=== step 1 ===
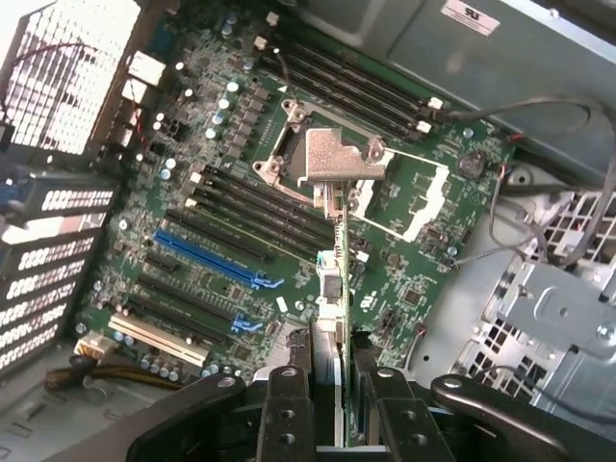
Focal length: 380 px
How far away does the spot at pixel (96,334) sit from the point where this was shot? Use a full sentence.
The spot at pixel (96,334) lies at roughly 327 mm from the camera.
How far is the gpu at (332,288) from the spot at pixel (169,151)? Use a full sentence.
Measured point to point, the gpu at (332,288) and the spot at pixel (169,151) are 226 mm apart.
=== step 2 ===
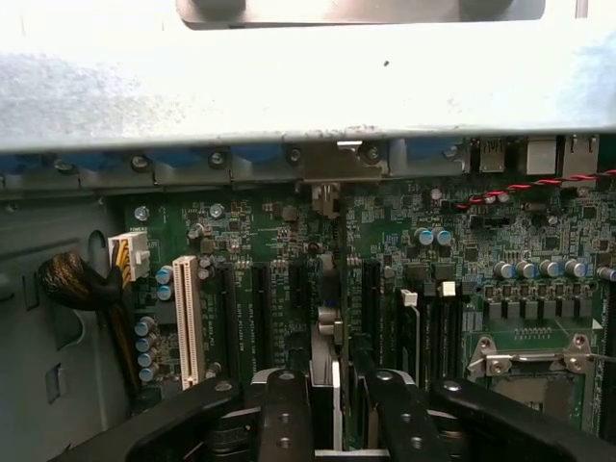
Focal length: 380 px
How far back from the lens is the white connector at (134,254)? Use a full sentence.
The distance between the camera and the white connector at (134,254) comes out to 192 mm.
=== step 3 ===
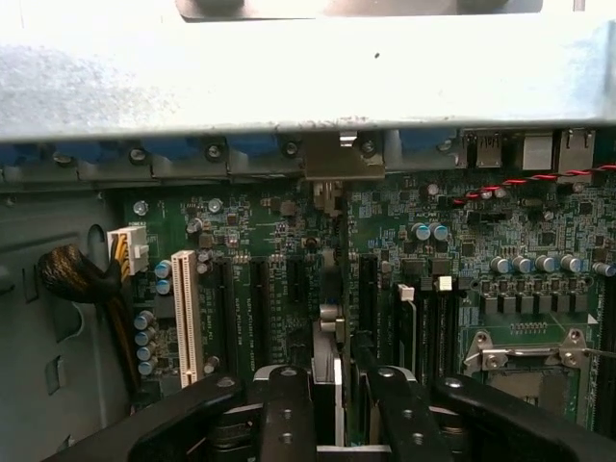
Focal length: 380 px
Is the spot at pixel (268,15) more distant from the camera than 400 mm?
No.
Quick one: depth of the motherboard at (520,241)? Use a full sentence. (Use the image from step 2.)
The motherboard at (520,241) is at a depth of 213 mm.
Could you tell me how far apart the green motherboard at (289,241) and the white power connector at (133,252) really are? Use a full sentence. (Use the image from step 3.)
The Euclidean distance from the green motherboard at (289,241) to the white power connector at (133,252) measures 82 mm.
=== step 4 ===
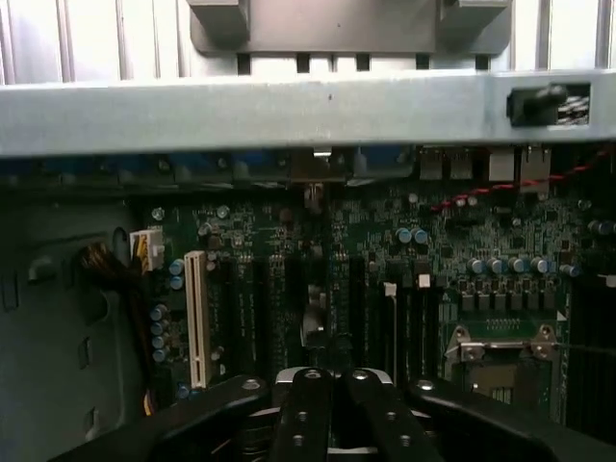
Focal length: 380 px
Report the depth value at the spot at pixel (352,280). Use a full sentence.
From the viewpoint of this photo, the spot at pixel (352,280) is 242 mm away.
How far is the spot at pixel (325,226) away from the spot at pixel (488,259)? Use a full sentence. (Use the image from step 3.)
In the real scene, the spot at pixel (325,226) and the spot at pixel (488,259) are separated by 95 mm, point to point.
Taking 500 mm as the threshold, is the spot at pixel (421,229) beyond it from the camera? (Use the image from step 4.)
No.
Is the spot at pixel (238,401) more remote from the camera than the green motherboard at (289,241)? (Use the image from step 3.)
No.
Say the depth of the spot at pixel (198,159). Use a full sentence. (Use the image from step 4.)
The distance between the lens and the spot at pixel (198,159) is 123 mm.
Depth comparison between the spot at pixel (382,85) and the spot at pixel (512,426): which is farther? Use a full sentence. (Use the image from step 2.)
Of the spot at pixel (382,85) and the spot at pixel (512,426), the more remote from the camera is the spot at pixel (512,426).
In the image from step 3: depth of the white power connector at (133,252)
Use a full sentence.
The range from the camera to the white power connector at (133,252) is 193 mm.
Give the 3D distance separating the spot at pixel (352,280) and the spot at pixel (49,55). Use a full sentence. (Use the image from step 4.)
distance from the spot at pixel (352,280) to the spot at pixel (49,55) is roughly 248 mm
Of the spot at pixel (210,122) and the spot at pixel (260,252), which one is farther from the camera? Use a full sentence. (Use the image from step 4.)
Looking at the spot at pixel (260,252) and the spot at pixel (210,122), the one further back is the spot at pixel (260,252).
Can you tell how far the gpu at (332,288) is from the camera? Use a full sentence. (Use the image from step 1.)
The distance between the lens and the gpu at (332,288) is 148 mm.
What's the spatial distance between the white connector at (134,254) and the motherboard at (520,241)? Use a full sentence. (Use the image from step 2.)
The real-world distance between the white connector at (134,254) and the motherboard at (520,241) is approximately 210 mm.
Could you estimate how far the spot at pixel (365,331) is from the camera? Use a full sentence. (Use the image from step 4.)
The spot at pixel (365,331) lies at roughly 246 mm from the camera.
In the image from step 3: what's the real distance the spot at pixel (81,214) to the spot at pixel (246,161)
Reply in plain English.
Straight-line distance, the spot at pixel (81,214) to the spot at pixel (246,161): 125 mm.
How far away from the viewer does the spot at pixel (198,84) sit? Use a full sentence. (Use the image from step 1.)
Looking through the camera, the spot at pixel (198,84) is about 307 mm away.
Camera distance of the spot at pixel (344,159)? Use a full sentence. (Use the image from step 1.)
The depth of the spot at pixel (344,159) is 125 mm.
